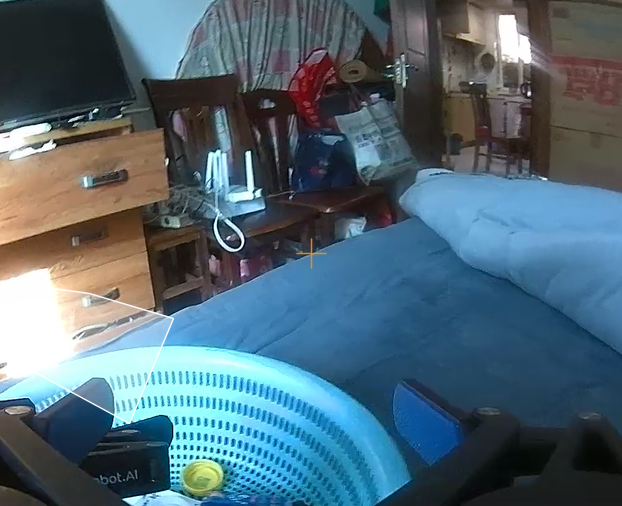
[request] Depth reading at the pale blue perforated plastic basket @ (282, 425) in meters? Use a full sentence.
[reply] The pale blue perforated plastic basket @ (282, 425) appears at a camera distance of 0.41m.
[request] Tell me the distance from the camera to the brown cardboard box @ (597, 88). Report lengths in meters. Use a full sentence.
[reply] Seen from the camera, the brown cardboard box @ (597, 88) lies at a depth of 1.36m.
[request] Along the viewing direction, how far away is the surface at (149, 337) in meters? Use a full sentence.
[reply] The z-distance from the camera to the surface at (149, 337) is 0.68m.
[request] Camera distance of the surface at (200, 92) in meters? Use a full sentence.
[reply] The estimated depth of the surface at (200, 92) from the camera is 1.76m.
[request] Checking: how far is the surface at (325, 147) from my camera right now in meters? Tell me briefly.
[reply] The surface at (325, 147) is at a depth of 1.94m.
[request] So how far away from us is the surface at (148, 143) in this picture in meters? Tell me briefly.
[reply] From the lens, the surface at (148, 143) is about 1.08m away.
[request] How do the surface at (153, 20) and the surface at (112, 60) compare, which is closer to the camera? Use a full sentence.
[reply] Of the surface at (112, 60) and the surface at (153, 20), the one nearer the lens is the surface at (112, 60).
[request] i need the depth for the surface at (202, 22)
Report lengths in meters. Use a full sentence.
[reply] From the viewpoint of this photo, the surface at (202, 22) is 1.74m away.
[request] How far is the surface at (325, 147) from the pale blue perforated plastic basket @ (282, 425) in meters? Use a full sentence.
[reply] The real-world distance between the surface at (325, 147) and the pale blue perforated plastic basket @ (282, 425) is approximately 1.65m.
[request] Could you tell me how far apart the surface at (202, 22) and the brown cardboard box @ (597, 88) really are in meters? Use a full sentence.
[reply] The estimated distance from the brown cardboard box @ (597, 88) to the surface at (202, 22) is 1.57m.
